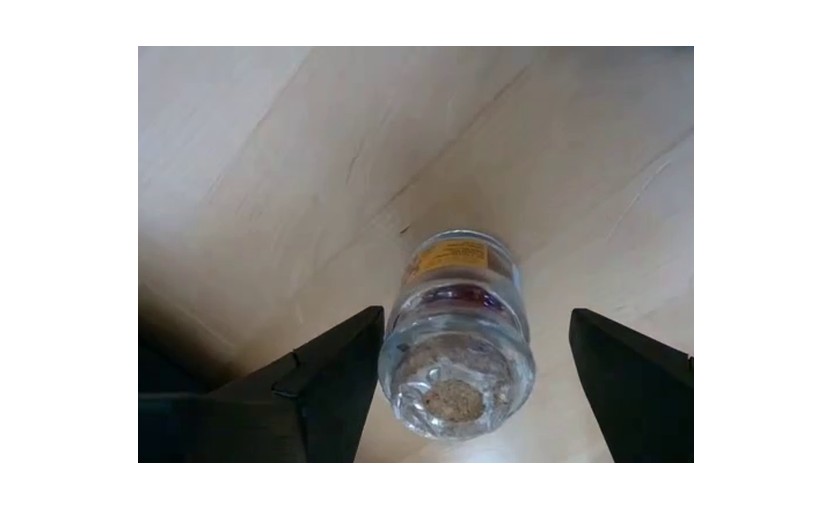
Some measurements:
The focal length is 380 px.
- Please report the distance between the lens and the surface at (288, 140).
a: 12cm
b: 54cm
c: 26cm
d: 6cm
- a
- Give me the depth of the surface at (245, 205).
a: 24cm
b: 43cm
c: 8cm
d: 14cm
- d
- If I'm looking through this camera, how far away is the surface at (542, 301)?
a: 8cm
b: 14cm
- b
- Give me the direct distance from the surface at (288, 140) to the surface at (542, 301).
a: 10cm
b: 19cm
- a
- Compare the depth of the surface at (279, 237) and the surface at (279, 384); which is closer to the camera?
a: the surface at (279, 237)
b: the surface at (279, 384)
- b
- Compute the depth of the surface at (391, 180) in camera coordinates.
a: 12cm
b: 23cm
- a
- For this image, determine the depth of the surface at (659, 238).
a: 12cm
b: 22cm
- a
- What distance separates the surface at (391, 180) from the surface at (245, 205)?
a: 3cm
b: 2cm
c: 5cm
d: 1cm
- c
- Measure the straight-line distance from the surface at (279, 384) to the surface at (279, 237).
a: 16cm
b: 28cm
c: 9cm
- c
